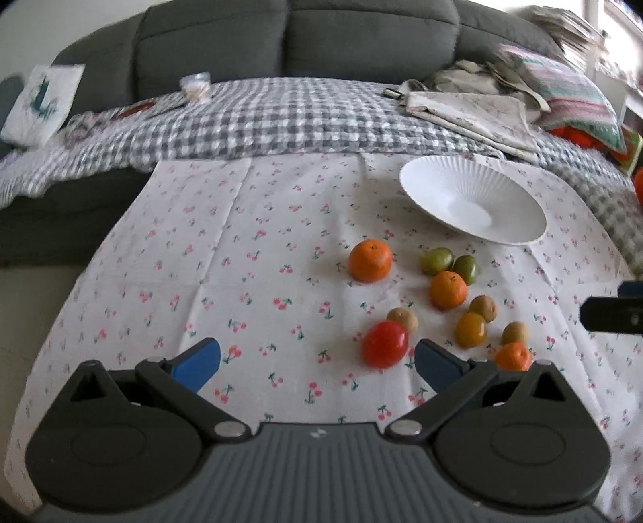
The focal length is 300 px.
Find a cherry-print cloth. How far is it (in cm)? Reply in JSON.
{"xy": [235, 253], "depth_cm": 32.9}
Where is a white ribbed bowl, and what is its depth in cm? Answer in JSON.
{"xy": [465, 195], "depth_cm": 39.8}
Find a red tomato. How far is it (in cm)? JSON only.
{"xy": [385, 344], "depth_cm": 21.7}
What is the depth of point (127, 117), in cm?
69.7
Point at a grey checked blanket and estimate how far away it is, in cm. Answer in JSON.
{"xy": [260, 117], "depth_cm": 49.6}
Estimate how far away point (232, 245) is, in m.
0.340
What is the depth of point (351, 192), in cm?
40.6
